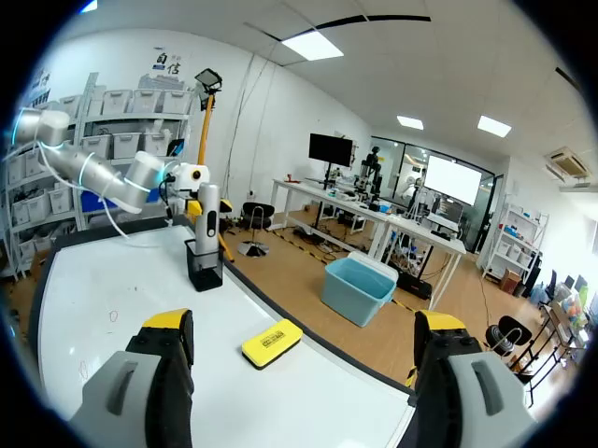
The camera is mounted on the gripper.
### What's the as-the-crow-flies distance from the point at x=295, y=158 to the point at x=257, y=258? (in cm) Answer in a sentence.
distance from the point at x=295, y=158 to the point at x=257, y=258 is roughly 215.1 centimetres

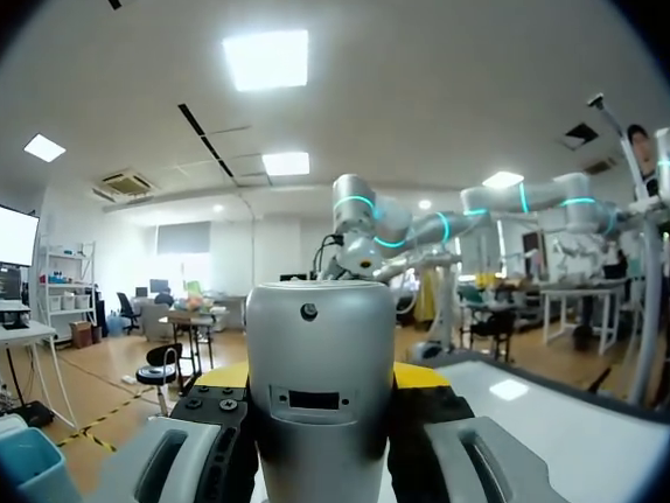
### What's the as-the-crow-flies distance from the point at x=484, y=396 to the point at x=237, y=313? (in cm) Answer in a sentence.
distance from the point at x=484, y=396 to the point at x=237, y=313 is roughly 490.1 centimetres

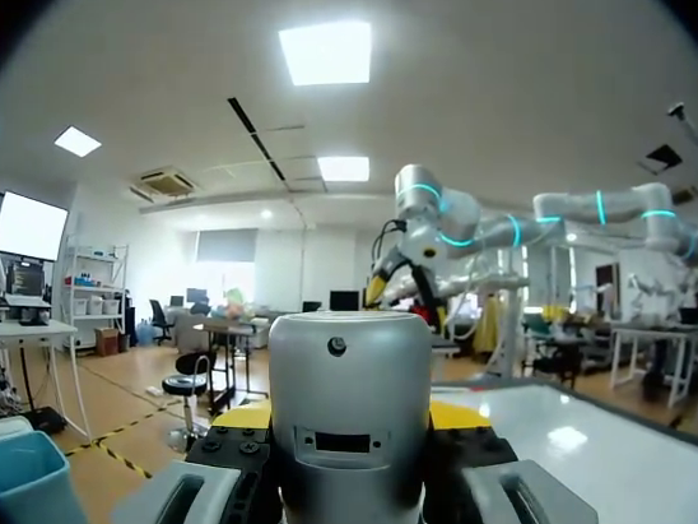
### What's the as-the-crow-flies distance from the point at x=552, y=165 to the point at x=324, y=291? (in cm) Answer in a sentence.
distance from the point at x=552, y=165 to the point at x=324, y=291 is roughly 411.3 centimetres

